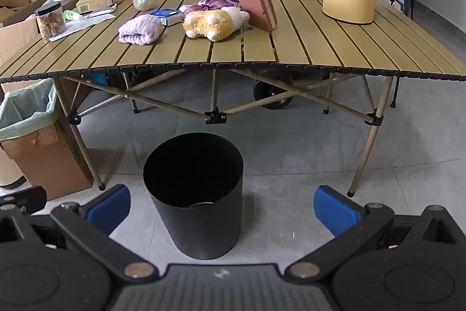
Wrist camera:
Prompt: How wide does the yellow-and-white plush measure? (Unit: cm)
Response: 6.2 centimetres

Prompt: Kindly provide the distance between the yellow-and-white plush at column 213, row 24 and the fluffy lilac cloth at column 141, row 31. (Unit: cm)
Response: 14.8 centimetres

